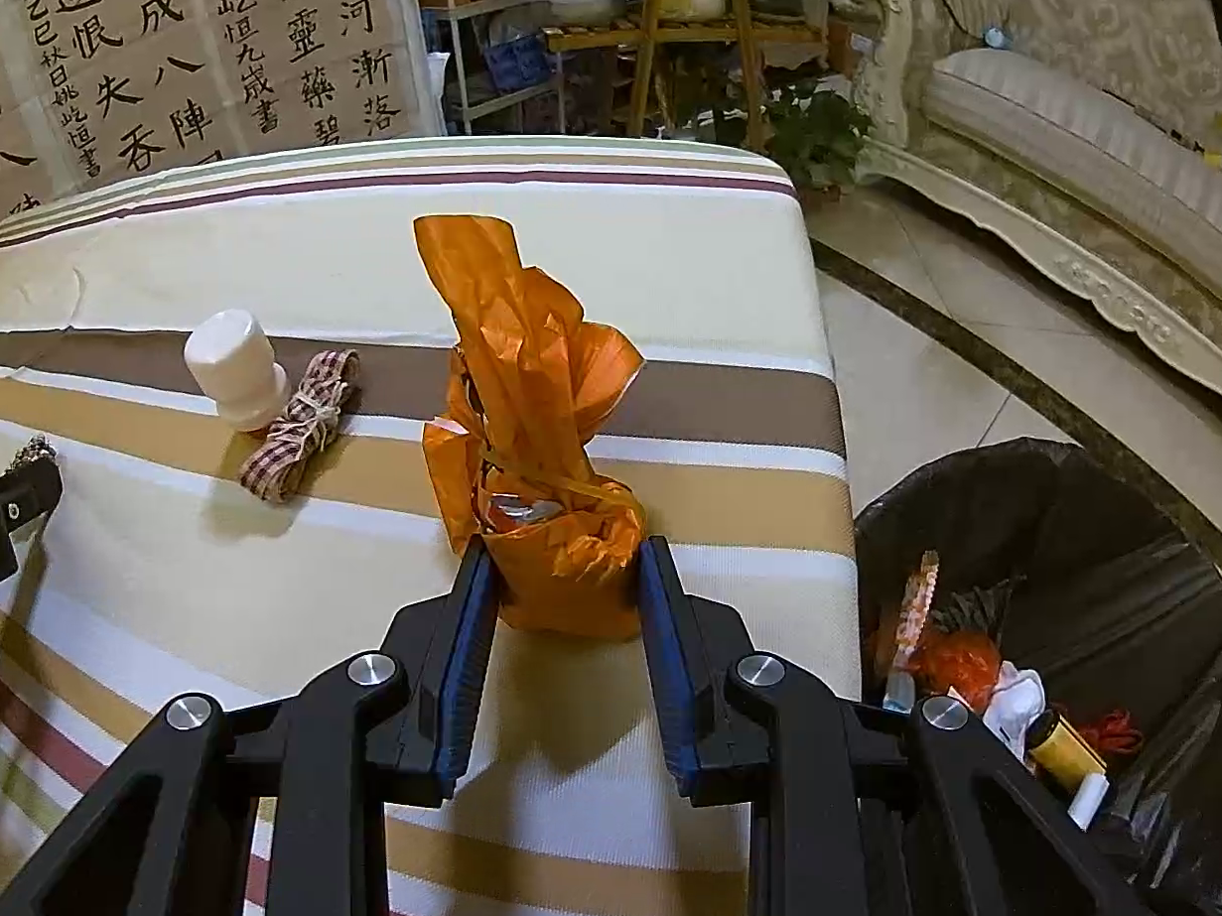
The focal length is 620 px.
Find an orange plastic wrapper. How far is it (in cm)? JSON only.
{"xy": [531, 384], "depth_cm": 10.8}
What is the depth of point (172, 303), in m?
0.237
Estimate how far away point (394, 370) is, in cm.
19.2
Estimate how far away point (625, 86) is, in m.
1.246
